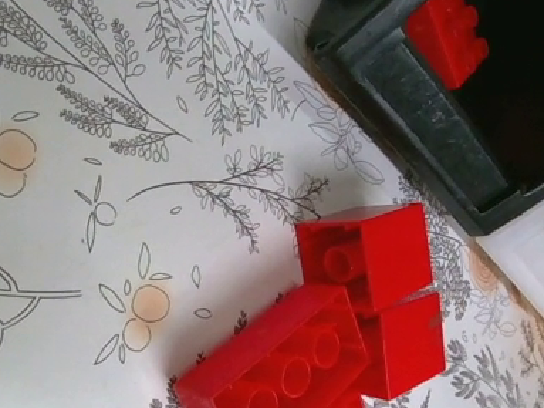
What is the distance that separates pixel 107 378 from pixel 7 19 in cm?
10.0

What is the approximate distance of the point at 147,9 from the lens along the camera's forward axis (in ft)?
0.561

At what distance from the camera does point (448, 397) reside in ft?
0.896

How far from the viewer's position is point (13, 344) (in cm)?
13.8

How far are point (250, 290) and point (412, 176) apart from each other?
0.111 m

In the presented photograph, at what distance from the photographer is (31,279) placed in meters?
0.142

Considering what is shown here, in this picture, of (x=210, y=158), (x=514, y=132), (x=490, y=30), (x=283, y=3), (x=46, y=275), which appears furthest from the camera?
(x=490, y=30)

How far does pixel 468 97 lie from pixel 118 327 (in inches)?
8.25

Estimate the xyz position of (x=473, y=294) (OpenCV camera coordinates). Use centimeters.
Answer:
(10.8, 4.9, 29.5)

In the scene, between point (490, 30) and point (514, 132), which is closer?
point (514, 132)

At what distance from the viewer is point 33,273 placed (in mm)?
142

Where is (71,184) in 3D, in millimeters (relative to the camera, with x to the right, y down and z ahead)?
(-55, -5, 151)

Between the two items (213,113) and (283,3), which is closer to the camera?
(213,113)

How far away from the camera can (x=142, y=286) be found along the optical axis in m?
0.163

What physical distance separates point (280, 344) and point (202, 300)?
0.029 meters

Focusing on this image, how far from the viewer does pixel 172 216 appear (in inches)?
6.78

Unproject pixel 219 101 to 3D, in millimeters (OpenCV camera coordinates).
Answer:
(-18, -34, 188)

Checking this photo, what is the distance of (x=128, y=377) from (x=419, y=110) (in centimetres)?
13.4

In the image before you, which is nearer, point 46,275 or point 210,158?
point 46,275

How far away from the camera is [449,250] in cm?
28.1

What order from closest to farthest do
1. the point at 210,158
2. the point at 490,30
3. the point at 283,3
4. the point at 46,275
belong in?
the point at 46,275 < the point at 210,158 < the point at 283,3 < the point at 490,30

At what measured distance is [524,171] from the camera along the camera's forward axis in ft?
0.769

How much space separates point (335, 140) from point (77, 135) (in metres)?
0.109
